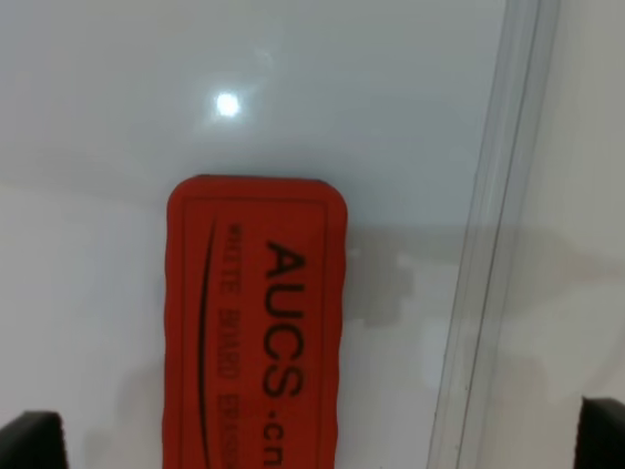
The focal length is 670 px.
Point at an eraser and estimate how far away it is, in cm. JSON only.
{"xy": [253, 337], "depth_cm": 22.1}
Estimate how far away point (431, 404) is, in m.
0.25
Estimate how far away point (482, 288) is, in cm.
24.1
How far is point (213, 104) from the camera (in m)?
0.23
